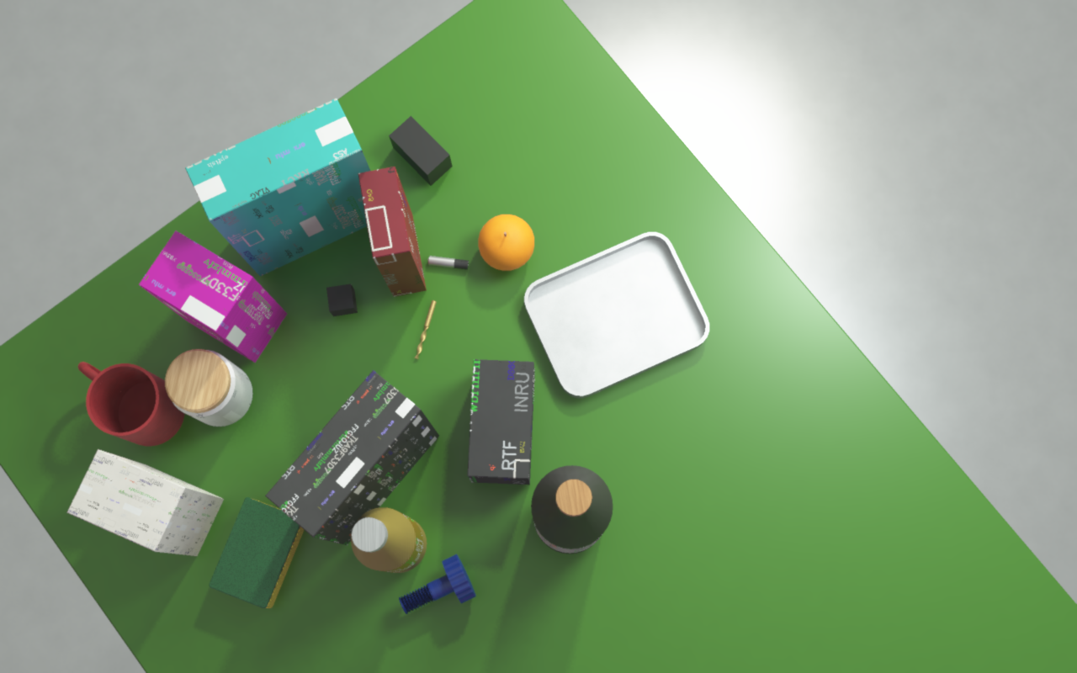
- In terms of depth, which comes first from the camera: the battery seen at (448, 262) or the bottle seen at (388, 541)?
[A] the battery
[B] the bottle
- [B] the bottle
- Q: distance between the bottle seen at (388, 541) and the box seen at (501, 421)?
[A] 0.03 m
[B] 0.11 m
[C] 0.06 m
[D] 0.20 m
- [D] 0.20 m
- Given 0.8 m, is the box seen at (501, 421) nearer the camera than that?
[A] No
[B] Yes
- [A] No
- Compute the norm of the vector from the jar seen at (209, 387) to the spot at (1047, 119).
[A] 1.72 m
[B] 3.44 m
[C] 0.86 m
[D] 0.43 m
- [A] 1.72 m
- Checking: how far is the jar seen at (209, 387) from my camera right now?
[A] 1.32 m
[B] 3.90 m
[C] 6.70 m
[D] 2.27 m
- [A] 1.32 m
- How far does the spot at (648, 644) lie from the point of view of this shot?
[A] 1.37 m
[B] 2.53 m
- [A] 1.37 m
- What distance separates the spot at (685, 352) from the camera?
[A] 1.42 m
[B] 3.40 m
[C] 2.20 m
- [A] 1.42 m
